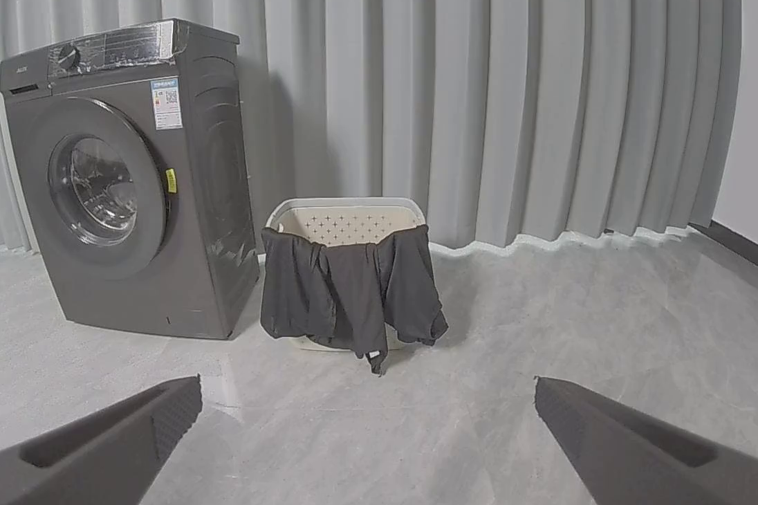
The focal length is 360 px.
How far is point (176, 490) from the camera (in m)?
0.532
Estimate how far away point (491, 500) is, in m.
0.521
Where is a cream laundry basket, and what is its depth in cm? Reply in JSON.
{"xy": [329, 221], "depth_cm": 106.8}
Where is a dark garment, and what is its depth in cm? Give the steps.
Location: (334, 295)
Opposite edges: (263, 302), (438, 298)
Span in pixels = sqrt((438 - 263)^2 + (302 - 298)^2) = 175 px
Physical span: about 40.9 cm
Distance = focal length * physical span / span in pixels = 360 * 40.9 / 175 = 84.1 cm
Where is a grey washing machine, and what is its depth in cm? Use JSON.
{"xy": [126, 136], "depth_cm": 72.2}
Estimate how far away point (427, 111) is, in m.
1.304
